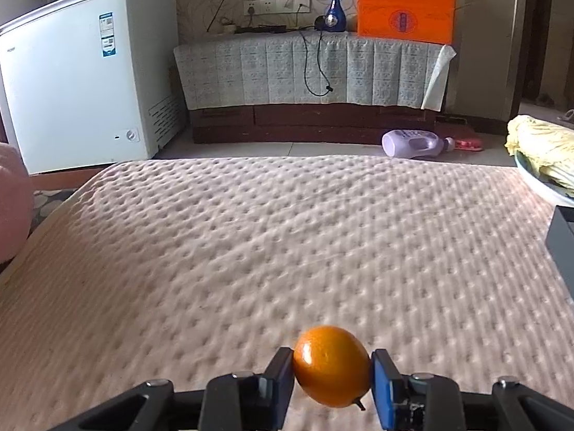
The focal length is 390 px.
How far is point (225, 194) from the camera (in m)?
0.408
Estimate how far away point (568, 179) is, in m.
0.405
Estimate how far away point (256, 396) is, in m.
0.103
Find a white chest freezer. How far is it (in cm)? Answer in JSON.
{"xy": [87, 64], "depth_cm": 126.5}
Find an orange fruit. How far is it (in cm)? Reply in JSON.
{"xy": [332, 367], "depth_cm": 13.3}
